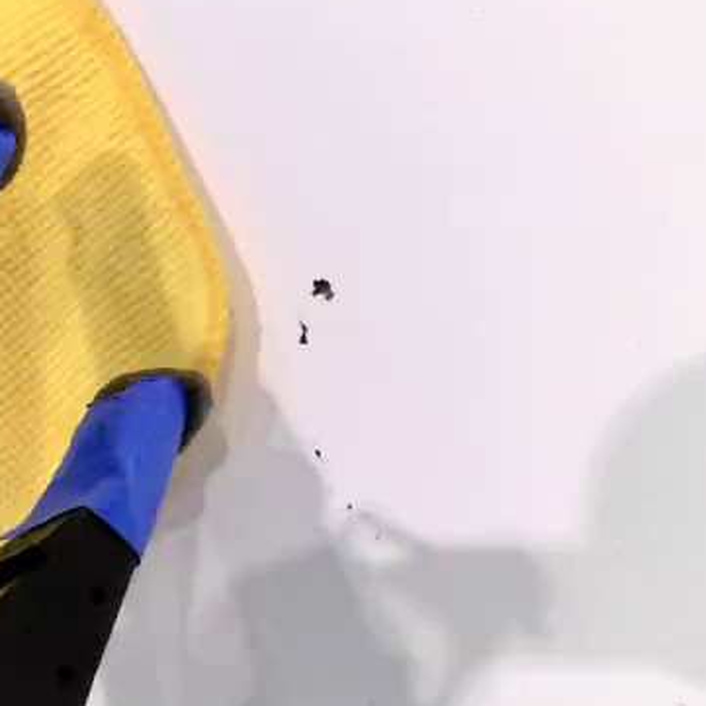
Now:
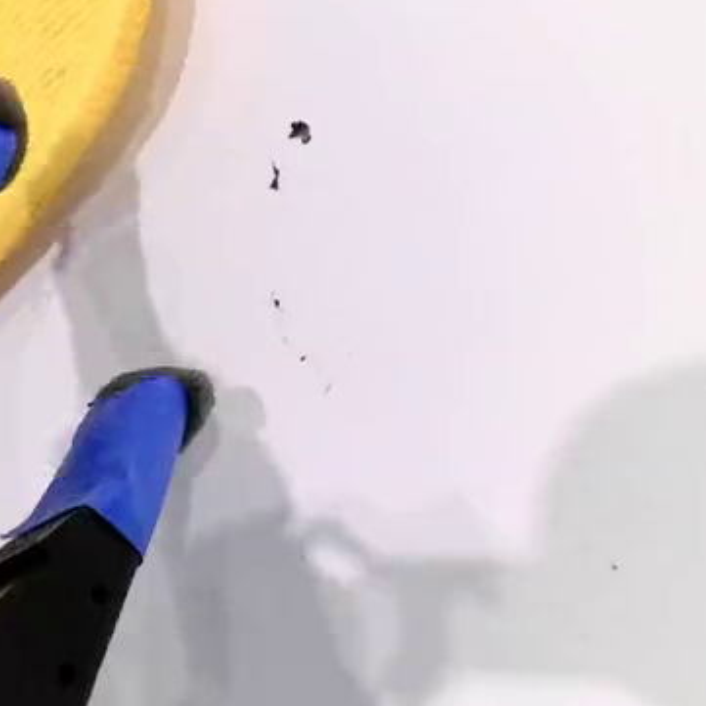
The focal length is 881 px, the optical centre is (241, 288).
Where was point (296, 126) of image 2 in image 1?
[318, 284]
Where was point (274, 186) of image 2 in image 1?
[304, 341]
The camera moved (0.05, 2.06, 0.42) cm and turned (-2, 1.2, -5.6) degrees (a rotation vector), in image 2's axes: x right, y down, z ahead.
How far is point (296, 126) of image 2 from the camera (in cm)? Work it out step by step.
In image 1: (318, 284)
Lens distortion: small
Corrected for the turn = (318, 284) rotated by (2, -1.2, 5.6) degrees = (301, 260)
Shift in y = 260 - 126 = 134 px
Pixels from centre = 260 - 288 = -28 px
Depth = (focal length * move down - pixels from centre * move ahead) / shift = (881 * 2.06 - (-28) * 0.42) / 134 = (1814.86 - (-11.76)) / 134 = 1826.62 / 134 = 13.6 cm
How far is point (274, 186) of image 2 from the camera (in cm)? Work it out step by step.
In image 1: (304, 341)
Lens distortion: small
Corrected for the turn = (304, 341) rotated by (2, -1.2, 5.6) degrees = (281, 315)
Shift in y = 315 - 186 = 129 px
Pixels from centre = 315 - 288 = 27 px
Depth = (focal length * move down - pixels from centre * move ahead) / shift = (881 * 2.06 - 27 * 0.42) / 129 = (1814.86 - 11.34) / 129 = 1803.52 / 129 = 14.0 cm
